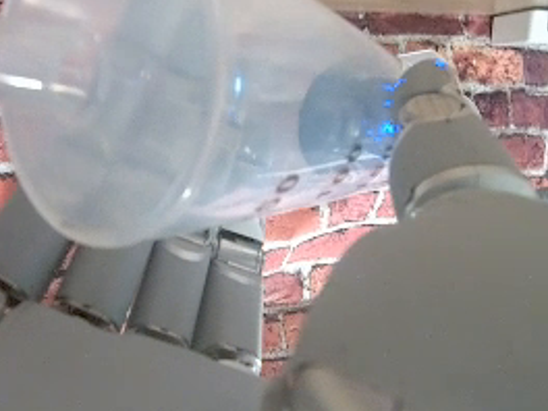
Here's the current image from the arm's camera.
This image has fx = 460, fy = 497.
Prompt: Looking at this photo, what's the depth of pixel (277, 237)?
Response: 69.8 centimeters

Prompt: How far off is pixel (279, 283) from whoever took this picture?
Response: 76.9 centimeters

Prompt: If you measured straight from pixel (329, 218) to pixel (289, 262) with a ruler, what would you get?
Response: 9.0 centimeters

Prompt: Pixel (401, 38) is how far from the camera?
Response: 78.4 centimeters

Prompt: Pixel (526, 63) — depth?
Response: 90.7 centimeters

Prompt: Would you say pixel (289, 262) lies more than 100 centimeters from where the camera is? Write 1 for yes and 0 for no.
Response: 0

